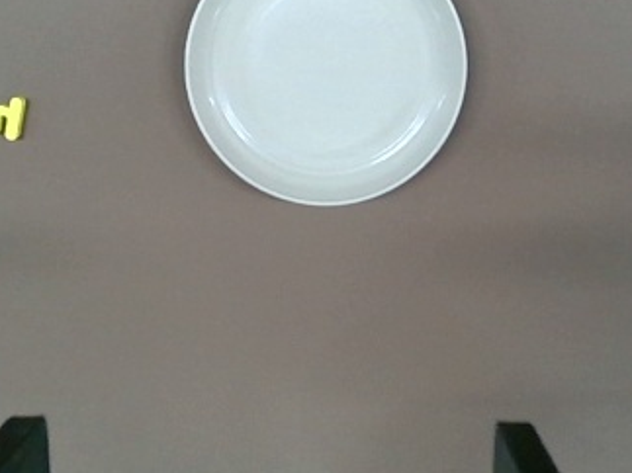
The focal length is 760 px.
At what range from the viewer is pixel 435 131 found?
543 mm

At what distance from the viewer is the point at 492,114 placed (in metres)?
0.556

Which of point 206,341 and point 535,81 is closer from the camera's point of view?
point 535,81

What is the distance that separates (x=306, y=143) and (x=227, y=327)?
0.551ft

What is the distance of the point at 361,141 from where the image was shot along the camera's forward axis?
56.2 centimetres

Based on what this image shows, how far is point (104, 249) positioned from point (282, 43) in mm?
216

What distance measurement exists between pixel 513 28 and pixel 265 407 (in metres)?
0.365

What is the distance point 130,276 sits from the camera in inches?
24.07

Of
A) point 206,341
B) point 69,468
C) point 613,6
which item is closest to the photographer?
point 613,6

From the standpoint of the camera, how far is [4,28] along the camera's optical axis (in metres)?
0.543

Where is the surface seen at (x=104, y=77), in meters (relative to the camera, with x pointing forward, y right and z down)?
(0.554, -0.157, -0.118)

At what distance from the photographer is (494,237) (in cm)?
59.0

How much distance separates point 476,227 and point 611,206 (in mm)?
104

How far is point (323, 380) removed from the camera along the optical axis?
2.096ft

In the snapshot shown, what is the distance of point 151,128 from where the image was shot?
0.567 metres

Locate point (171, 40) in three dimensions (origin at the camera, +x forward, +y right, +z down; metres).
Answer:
(0.543, -0.106, -0.143)

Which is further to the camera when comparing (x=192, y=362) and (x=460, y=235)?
(x=192, y=362)

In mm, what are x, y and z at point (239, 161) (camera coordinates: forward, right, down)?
(557, -56, -56)

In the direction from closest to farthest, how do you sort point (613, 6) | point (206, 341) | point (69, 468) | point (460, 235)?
1. point (613, 6)
2. point (460, 235)
3. point (206, 341)
4. point (69, 468)

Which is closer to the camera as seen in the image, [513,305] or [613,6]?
[613,6]

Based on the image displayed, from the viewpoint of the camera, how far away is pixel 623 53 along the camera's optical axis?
0.537 metres

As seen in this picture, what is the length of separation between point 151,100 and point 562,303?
1.175 feet

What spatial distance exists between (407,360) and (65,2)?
384mm
